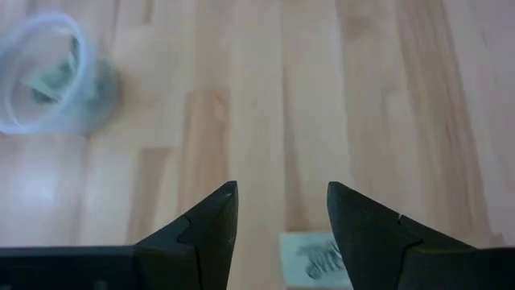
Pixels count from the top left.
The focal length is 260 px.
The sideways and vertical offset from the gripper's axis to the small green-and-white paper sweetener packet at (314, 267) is 0.026 m to the right and 0.077 m down.
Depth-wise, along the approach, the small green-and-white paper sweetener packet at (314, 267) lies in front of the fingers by 0.038 m.
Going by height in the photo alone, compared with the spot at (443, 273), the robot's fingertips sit higher.
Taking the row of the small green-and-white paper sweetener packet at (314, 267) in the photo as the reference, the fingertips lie above it.
